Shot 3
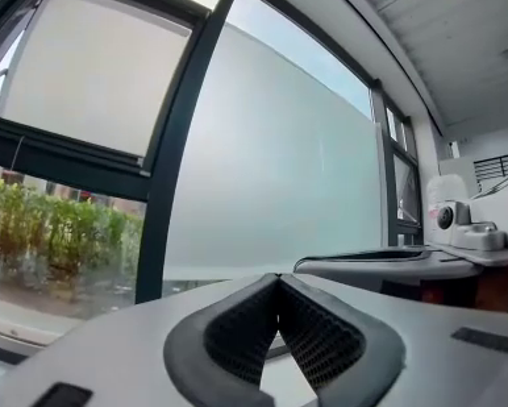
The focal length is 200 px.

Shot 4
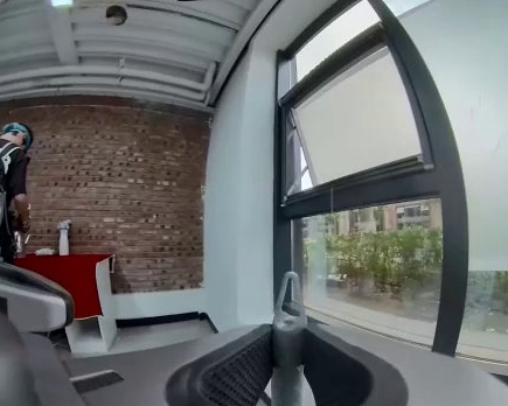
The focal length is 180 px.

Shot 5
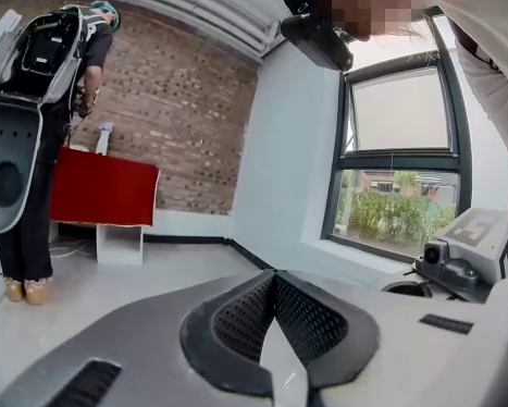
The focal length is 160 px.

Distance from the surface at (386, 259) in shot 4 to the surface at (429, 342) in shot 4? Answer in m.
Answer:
0.38
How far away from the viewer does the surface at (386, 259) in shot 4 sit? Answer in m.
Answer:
0.57
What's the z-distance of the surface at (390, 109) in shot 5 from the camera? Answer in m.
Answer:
0.93
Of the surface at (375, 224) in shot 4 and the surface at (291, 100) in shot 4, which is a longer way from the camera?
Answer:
surface at (291, 100) in shot 4
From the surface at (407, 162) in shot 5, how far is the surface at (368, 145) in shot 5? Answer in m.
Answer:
0.39
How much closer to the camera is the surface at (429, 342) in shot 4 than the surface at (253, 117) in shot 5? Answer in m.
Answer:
1.68
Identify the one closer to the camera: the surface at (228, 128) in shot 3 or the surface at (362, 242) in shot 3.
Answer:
surface at (228, 128) in shot 3
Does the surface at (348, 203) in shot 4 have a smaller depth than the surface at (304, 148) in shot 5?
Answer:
Yes
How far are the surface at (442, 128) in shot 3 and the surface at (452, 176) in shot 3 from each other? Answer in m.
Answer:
2.54
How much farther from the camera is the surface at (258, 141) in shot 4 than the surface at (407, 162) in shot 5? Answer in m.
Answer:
0.46
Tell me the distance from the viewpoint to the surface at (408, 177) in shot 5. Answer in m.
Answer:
0.85
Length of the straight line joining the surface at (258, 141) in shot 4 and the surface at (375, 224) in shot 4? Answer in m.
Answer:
0.94
